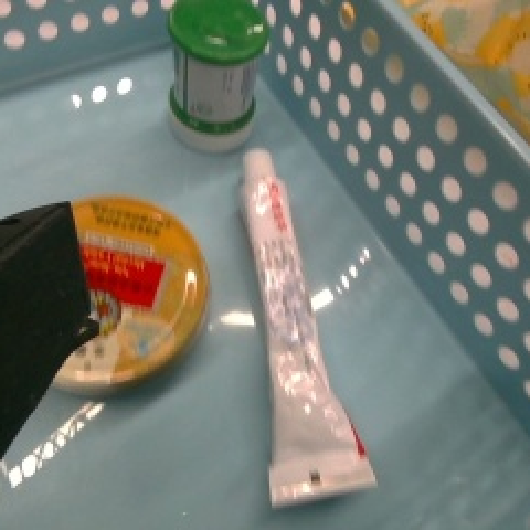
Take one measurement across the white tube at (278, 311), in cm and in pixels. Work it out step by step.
Actual size ≈ 12.4 cm
Opposite edges: (245, 178), (324, 495)
Size in pixels = sqrt((324 - 245)^2 + (495 - 178)^2) = 327 px
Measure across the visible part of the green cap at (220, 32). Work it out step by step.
Actual size ≈ 3.7 cm
Opposite edges: (168, 32), (266, 32)
Size in pixels = 266 - 168 = 98 px
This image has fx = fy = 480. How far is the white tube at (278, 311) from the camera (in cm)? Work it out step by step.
Depth = focal length * actual size / size in pixels = 480 * 12.4 / 327 = 18.2 cm
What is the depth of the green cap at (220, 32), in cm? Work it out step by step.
Depth = focal length * actual size / size in pixels = 480 * 3.7 / 98 = 18.1 cm
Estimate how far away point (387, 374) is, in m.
0.192
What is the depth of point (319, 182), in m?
0.228
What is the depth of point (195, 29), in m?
0.182
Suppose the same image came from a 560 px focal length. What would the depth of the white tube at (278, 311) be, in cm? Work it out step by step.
Depth = focal length * actual size / size in pixels = 560 * 12.4 / 327 = 21.2 cm
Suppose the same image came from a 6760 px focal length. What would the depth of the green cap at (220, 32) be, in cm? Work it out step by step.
Depth = focal length * actual size / size in pixels = 6760 * 3.7 / 98 = 255.2 cm
